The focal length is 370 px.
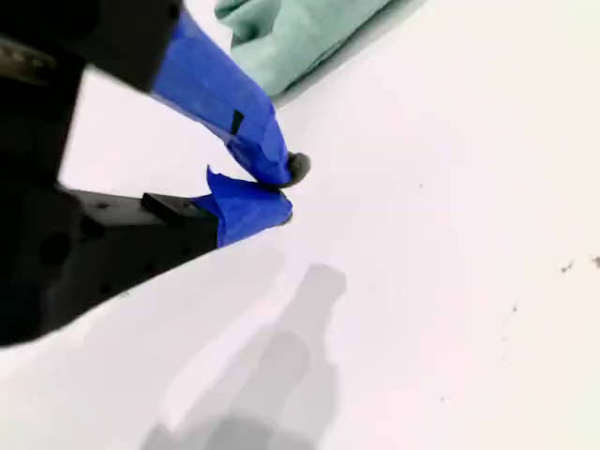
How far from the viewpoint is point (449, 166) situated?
0.484 feet

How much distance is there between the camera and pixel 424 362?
107 mm

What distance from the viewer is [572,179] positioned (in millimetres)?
123

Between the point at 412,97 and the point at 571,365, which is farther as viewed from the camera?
the point at 412,97

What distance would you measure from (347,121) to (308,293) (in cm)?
10.0

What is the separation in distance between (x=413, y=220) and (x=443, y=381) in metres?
0.06

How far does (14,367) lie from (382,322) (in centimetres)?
19.0

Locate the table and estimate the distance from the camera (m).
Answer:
(450,187), 0.141 m

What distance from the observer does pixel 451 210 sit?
0.442 feet

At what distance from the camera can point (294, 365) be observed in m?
0.12

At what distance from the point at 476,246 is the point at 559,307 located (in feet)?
0.10

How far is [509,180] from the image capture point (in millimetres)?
132

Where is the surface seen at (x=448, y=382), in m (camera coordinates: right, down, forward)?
(0.040, 0.042, 0.101)

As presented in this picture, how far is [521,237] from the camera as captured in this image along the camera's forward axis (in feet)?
0.39

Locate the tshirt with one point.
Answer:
(292, 38)

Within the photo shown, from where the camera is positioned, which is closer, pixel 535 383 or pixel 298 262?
pixel 535 383

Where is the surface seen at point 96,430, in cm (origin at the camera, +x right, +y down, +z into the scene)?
(-8.1, 7.8, 14.3)

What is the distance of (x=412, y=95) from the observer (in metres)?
0.18
